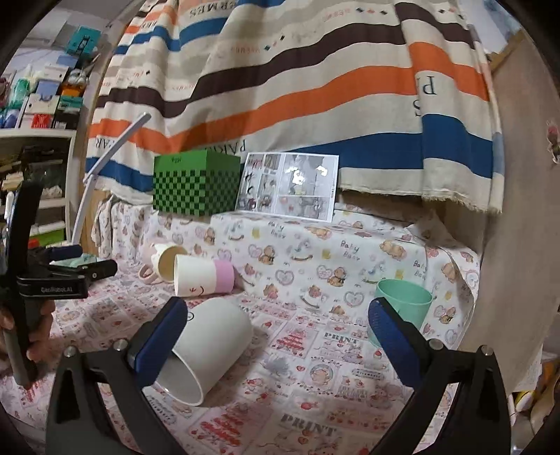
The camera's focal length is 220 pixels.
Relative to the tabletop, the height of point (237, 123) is 375 millimetres.
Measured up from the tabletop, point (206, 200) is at 176 millimetres.
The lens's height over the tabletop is 198 millimetres.
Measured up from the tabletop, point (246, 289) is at 0 millimetres.
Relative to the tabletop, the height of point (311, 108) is 412 millimetres.
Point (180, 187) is 199 millimetres above the tabletop.
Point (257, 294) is 0 millimetres above the tabletop.
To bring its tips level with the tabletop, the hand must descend 138 millimetres.
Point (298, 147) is 317 millimetres above the tabletop.
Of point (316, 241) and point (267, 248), point (316, 241) is higher.
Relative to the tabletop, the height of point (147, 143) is 324 millimetres.
